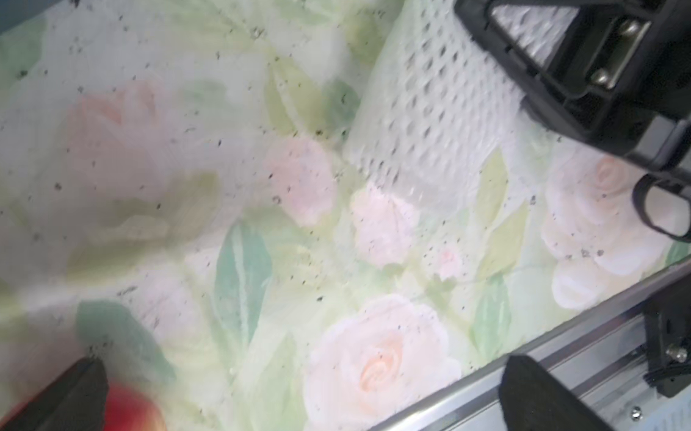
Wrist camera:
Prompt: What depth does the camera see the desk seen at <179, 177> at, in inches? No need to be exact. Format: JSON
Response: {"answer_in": 6}

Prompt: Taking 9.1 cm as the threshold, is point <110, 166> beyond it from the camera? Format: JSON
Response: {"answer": true}

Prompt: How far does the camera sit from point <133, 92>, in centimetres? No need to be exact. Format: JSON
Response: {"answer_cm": 15}

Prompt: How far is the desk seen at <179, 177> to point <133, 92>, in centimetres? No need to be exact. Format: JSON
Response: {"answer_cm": 4}

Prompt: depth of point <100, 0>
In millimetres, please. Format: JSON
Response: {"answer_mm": 138}

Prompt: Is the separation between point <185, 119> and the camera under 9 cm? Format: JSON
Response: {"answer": false}

